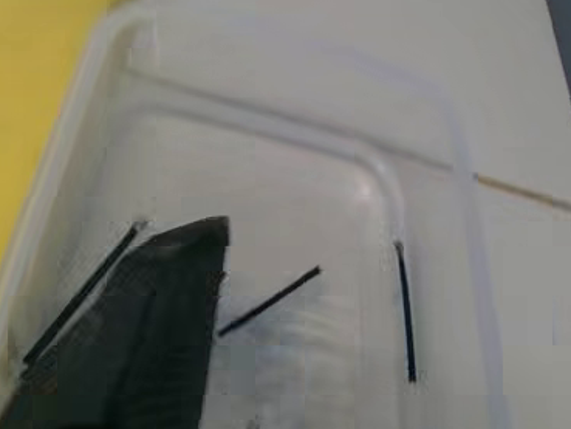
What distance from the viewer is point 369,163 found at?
260 millimetres

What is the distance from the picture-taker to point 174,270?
8.0 cm

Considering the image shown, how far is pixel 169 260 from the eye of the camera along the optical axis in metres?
0.081

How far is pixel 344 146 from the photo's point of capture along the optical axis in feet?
0.861

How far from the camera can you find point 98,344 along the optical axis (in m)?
0.068

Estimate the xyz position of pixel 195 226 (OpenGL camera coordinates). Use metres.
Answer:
(-0.014, -0.002, -0.095)

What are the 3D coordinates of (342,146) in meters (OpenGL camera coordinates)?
(0.025, 0.030, -0.262)

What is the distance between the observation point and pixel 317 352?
0.714 feet

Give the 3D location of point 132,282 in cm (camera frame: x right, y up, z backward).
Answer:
(-1.8, -0.8, -7.6)

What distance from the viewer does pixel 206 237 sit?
9.2cm

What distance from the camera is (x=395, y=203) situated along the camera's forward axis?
0.253 meters

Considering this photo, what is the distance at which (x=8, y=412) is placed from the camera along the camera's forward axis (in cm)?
6.5
